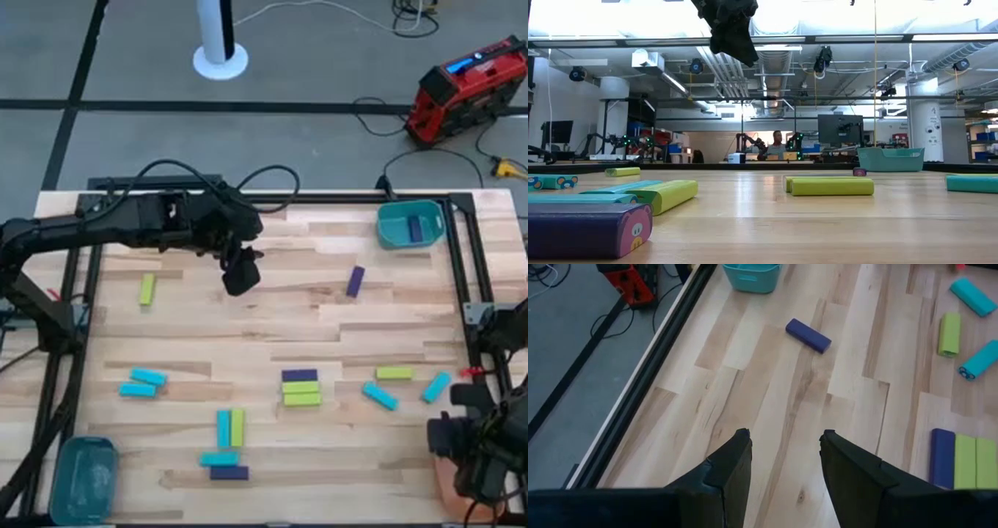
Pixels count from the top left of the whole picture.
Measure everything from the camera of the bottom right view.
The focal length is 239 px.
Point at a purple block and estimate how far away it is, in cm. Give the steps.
Pixel: (808, 335)
Edge pixels: (787, 323), (828, 348)
Apparent size = sqrt((828 - 787)^2 + (348 - 323)^2) = 48 px
Real size ≈ 7.9 cm
Distance = focal length * real size / apparent size = 239 * 7.9 / 48 = 39.3 cm
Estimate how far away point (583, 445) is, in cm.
123.4
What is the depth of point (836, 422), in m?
0.346
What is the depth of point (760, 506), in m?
0.312
